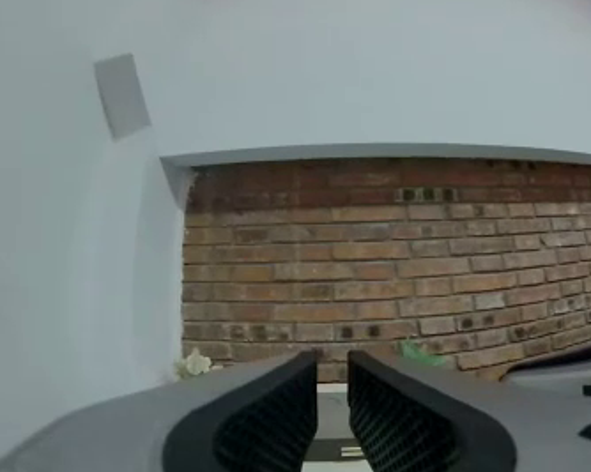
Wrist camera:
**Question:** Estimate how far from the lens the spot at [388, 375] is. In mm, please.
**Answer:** 84 mm.

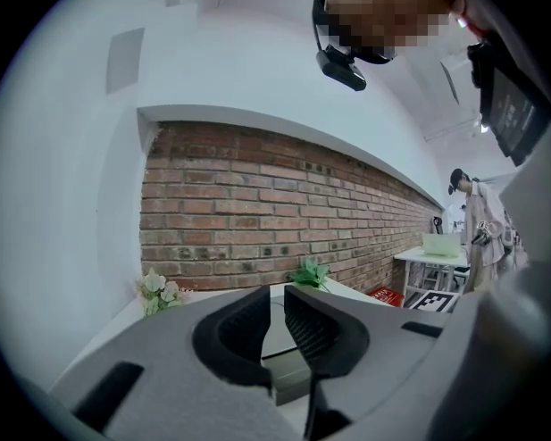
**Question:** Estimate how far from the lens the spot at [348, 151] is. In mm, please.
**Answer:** 646 mm.

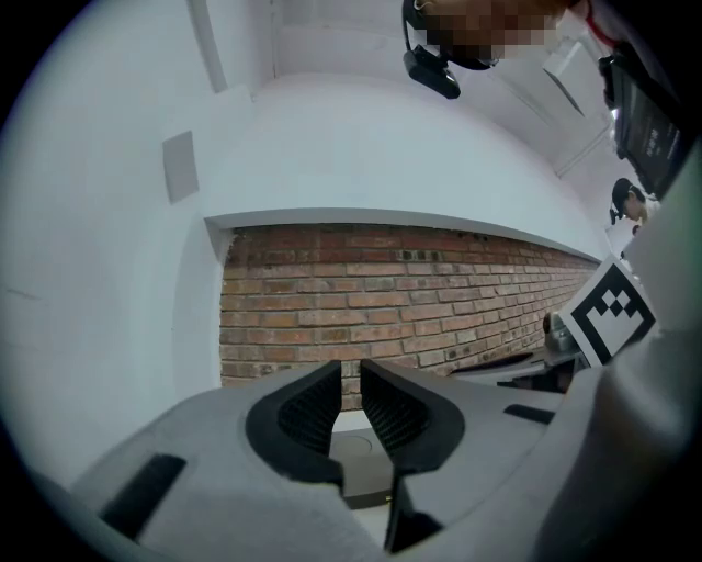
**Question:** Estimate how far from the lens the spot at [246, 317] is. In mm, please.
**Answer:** 517 mm.

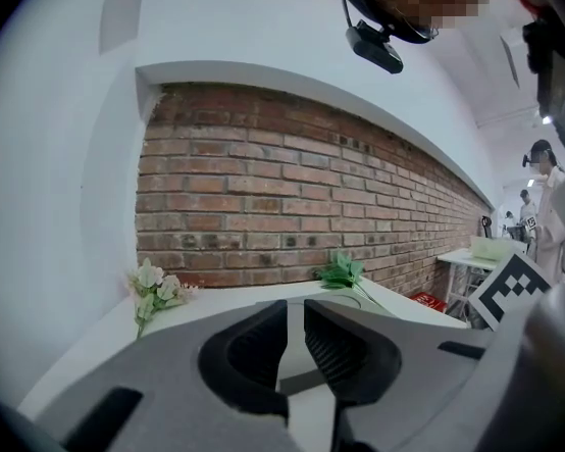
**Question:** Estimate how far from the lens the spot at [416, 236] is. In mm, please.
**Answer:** 709 mm.

